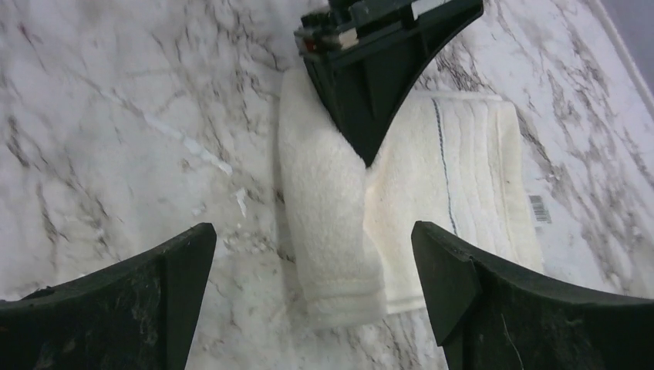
Need to know the nearer one: the spot at (471, 317) or the spot at (335, 230).

the spot at (471, 317)

The spot at (100, 307) or the spot at (108, 258): which one is nearer the camera?

the spot at (100, 307)

Tell me if the spot at (43, 99) is beyond 4.4 inches from the camera.

yes

